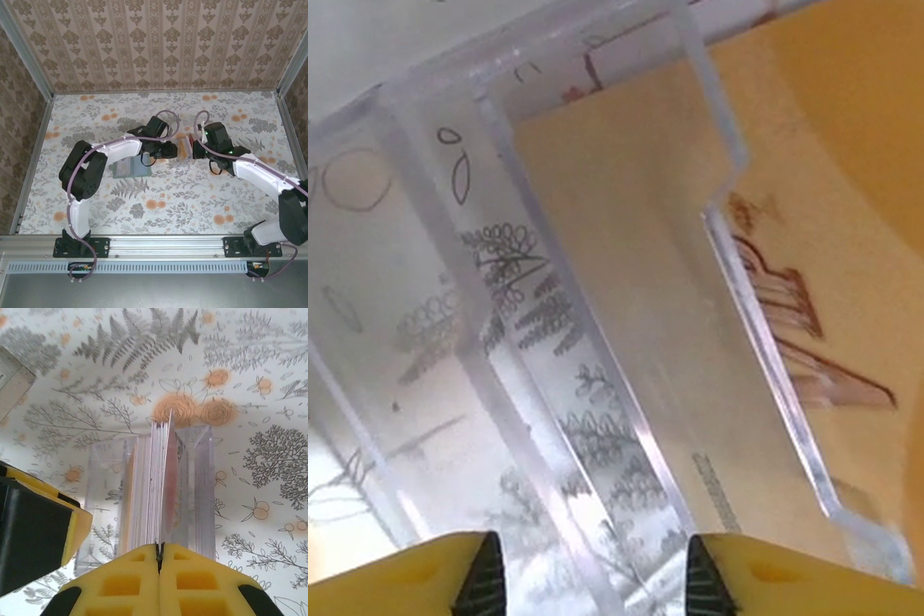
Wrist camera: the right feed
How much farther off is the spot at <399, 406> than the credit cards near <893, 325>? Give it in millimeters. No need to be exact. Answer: The range offset of the spot at <399, 406> beyond the credit cards near <893, 325> is 26 mm.
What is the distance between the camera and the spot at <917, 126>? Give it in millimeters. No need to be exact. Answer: The spot at <917, 126> has a depth from the camera of 82 mm.
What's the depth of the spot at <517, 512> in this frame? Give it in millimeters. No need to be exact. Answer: The z-distance from the camera to the spot at <517, 512> is 133 mm.
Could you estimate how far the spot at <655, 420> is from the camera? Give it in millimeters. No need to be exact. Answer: The scene depth at the spot at <655, 420> is 122 mm.
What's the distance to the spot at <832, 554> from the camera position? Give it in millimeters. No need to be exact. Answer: Relative to the camera, the spot at <832, 554> sits at a depth of 116 mm.
